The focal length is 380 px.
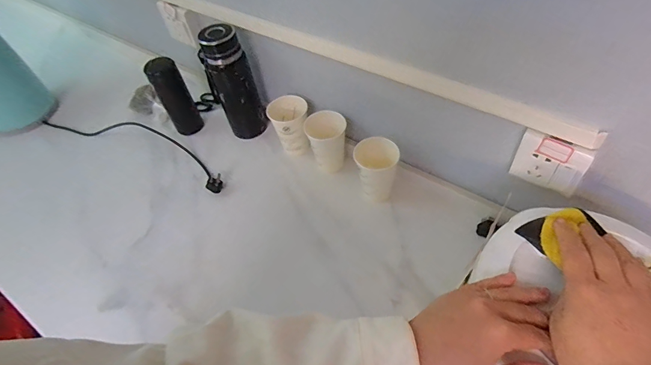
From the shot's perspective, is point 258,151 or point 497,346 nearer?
point 497,346

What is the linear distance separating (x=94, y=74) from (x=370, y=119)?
1.010 meters

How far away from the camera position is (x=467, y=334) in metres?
0.312

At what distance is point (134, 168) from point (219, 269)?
0.411 metres

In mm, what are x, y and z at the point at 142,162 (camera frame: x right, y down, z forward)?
(-434, -48, 931)

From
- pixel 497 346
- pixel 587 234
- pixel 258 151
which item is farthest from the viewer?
pixel 258 151

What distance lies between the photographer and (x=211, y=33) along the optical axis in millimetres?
717

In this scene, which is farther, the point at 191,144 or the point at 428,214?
the point at 191,144

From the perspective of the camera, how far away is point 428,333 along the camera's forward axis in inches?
12.63

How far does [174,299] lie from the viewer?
650mm

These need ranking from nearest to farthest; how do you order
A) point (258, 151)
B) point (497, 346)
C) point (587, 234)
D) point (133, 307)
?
point (497, 346)
point (587, 234)
point (133, 307)
point (258, 151)

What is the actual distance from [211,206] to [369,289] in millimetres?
356

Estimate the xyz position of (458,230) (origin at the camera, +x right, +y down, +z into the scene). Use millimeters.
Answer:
(235, 84, 648)

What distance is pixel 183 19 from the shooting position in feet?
2.784

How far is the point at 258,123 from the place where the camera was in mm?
891

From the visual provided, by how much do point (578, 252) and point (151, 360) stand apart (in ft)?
1.242

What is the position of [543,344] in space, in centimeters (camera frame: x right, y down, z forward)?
(19.3, 14.3, 32.3)

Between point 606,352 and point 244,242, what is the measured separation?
0.579 meters

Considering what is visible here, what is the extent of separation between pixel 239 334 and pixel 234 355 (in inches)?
0.75

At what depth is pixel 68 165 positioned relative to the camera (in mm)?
910

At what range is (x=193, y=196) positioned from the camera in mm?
789

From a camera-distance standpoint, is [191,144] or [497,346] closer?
[497,346]

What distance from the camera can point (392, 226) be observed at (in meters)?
0.693
